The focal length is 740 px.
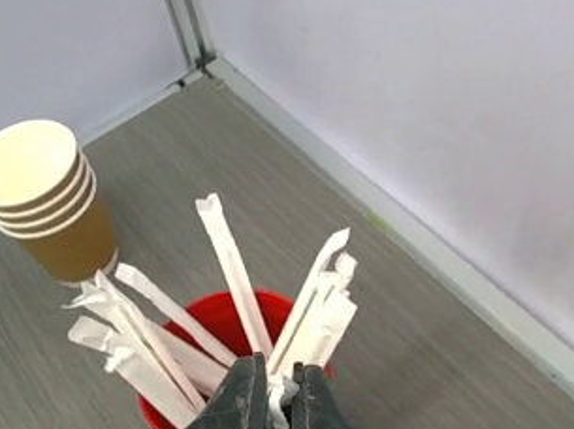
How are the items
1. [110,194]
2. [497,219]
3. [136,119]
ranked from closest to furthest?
[497,219] < [110,194] < [136,119]

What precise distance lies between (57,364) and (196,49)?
407 millimetres

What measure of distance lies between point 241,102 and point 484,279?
0.334 meters

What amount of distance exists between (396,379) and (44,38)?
49.2cm

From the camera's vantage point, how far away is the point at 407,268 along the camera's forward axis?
0.607m

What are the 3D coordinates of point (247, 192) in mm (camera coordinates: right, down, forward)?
(-36, -19, 691)

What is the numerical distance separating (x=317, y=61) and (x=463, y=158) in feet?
0.588

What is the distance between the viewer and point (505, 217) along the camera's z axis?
0.546 m

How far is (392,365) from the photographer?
1.807 feet

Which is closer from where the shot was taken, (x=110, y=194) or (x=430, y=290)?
(x=430, y=290)

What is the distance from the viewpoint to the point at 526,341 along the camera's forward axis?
552mm

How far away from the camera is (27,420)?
22.51 inches

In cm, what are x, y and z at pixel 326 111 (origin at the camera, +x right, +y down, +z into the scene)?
(3.7, -9.5, 70.5)

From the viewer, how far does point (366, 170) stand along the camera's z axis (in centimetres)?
69.3

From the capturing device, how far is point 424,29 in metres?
0.507

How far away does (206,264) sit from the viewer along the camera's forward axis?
2.116 ft

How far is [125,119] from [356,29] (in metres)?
0.307

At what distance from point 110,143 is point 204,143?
0.101 m

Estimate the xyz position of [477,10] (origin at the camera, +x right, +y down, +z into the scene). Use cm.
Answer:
(11.4, -12.1, 45.2)

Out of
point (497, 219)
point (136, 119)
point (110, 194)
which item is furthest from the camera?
point (136, 119)

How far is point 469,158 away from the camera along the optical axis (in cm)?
54.3
